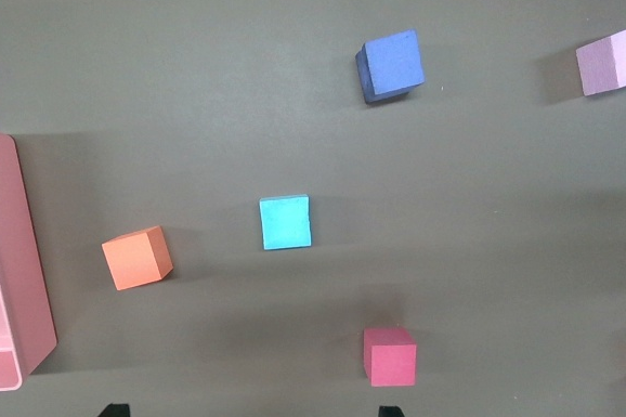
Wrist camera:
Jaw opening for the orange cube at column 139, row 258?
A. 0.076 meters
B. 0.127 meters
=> A.
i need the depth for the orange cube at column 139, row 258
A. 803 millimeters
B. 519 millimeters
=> B.
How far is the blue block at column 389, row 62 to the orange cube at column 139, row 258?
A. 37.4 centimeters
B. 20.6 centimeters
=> A.
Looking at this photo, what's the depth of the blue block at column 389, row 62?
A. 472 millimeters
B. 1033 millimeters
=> A.
